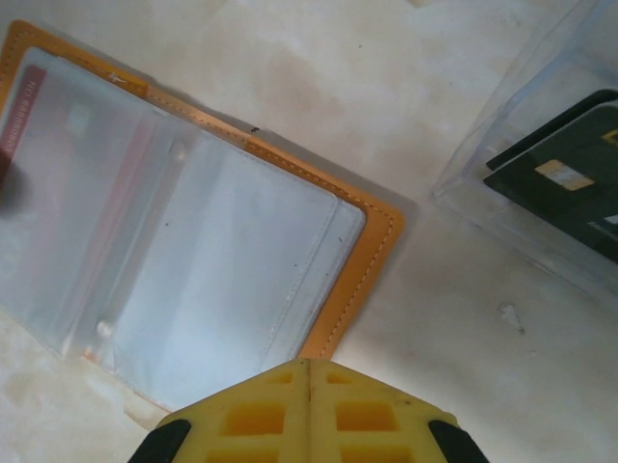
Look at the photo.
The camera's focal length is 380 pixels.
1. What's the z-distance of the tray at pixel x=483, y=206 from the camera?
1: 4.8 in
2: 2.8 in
1
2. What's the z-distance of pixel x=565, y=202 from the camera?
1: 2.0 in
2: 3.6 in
2
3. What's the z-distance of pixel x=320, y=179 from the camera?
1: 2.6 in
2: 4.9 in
2
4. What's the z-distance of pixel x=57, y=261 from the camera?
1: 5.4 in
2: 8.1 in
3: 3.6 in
1
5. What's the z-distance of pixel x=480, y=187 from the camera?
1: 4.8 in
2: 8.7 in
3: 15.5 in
1
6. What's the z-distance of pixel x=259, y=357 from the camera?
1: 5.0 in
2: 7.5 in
1
